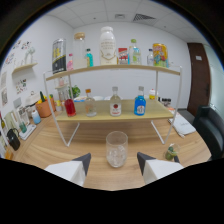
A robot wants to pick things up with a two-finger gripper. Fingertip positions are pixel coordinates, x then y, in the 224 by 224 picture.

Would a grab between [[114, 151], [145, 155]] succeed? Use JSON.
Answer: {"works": false, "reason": "finger_hits_object"}

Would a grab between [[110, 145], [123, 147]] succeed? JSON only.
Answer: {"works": false, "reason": "too_narrow"}

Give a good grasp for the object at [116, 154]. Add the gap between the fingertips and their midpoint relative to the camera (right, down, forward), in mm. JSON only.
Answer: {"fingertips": [[103, 145], [130, 144]], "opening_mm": 83, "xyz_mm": [15, 98, 251]}

